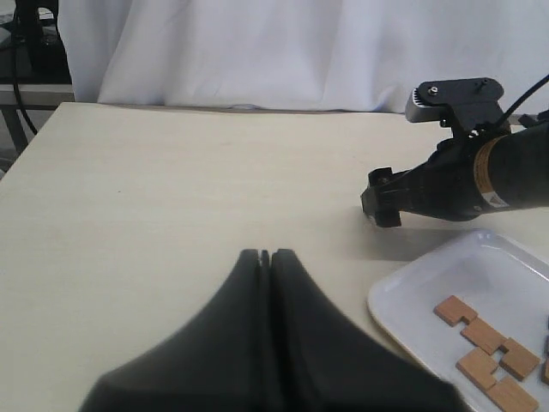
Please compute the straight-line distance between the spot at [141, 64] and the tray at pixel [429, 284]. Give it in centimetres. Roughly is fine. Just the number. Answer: 50
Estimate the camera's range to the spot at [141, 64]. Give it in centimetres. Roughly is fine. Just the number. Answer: 63
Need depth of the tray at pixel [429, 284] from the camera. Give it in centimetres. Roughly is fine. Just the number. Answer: 37
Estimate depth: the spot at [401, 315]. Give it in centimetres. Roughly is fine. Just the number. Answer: 34
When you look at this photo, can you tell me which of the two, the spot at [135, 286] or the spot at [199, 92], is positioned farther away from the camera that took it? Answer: spot at [199, 92]
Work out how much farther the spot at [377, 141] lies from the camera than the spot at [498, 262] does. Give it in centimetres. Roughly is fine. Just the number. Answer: 20
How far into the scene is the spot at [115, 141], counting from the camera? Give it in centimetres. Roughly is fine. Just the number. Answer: 57
